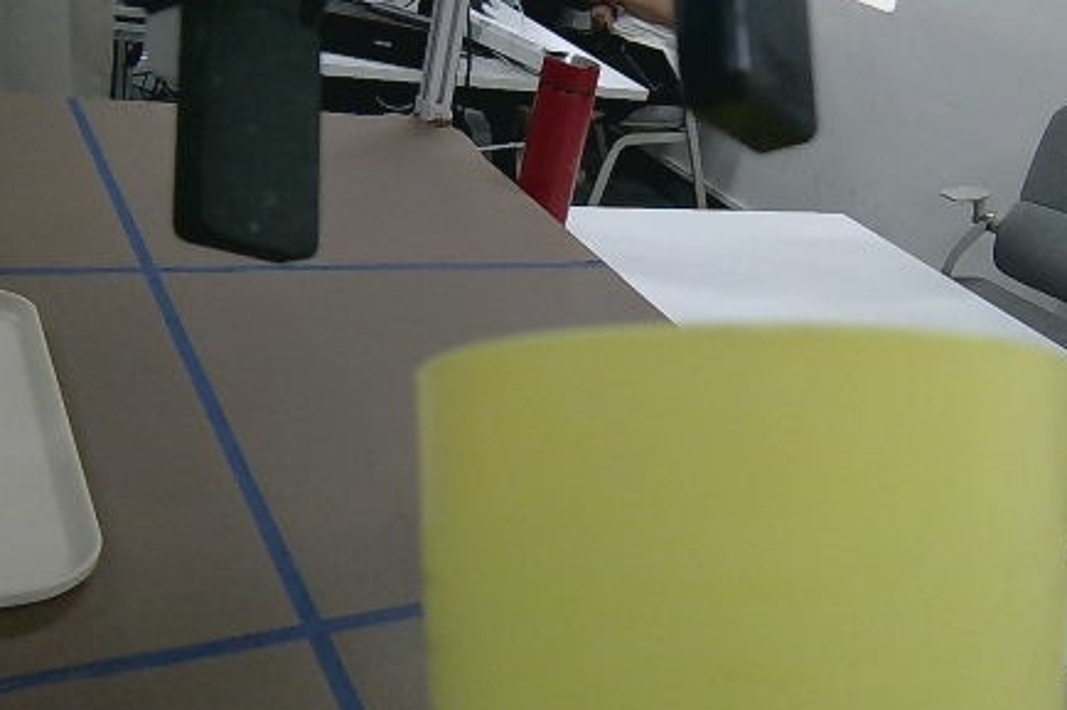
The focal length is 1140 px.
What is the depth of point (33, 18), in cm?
159.9
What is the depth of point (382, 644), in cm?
54.9
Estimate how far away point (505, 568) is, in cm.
11.7
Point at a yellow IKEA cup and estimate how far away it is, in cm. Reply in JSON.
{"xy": [748, 566], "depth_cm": 10.8}
